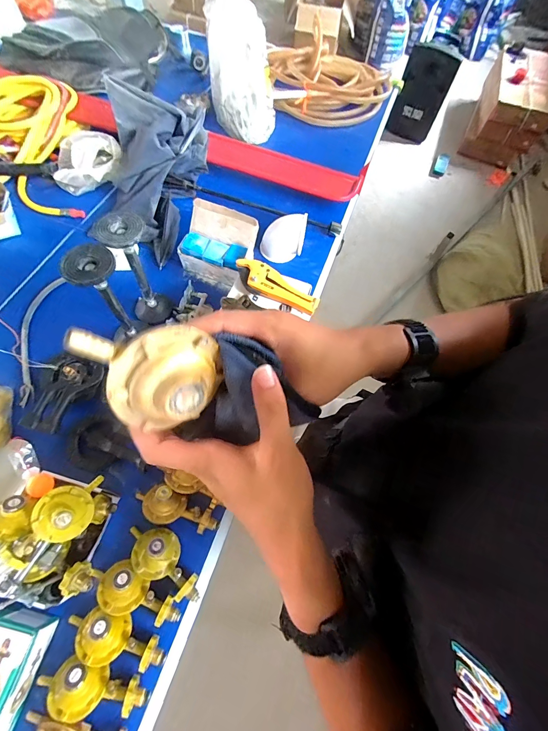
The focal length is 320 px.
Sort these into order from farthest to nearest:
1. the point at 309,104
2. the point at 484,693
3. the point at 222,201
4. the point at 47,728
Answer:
the point at 309,104
the point at 222,201
the point at 47,728
the point at 484,693

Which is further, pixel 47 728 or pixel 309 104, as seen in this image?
pixel 309 104

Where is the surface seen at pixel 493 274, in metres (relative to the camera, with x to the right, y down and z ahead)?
(1.247, -0.515, 1.809)

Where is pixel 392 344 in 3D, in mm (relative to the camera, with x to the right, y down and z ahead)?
(106, -19, 286)

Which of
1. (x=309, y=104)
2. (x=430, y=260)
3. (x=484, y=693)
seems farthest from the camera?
(x=430, y=260)

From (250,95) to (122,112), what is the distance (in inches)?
19.25

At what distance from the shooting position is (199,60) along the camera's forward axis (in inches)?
58.78

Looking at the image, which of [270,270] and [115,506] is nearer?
[115,506]

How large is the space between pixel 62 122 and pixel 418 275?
193.9 centimetres

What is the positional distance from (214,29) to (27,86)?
2.354 feet

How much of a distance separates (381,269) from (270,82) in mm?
1133

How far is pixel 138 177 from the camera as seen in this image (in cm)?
94.7

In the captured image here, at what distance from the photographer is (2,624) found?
1.650ft

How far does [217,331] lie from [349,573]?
0.230 metres

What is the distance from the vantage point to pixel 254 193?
1.083 m

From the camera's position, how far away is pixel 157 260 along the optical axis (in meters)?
0.946

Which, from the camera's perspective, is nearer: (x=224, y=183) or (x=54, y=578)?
(x=54, y=578)

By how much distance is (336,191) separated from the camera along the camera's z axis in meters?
1.069

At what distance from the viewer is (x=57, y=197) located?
1110mm

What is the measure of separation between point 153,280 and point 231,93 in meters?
0.807

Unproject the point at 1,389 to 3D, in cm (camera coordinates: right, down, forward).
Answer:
(-62.2, 5.4, 72.6)

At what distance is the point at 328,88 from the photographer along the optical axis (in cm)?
134.1

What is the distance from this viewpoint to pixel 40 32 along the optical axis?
136.2 centimetres
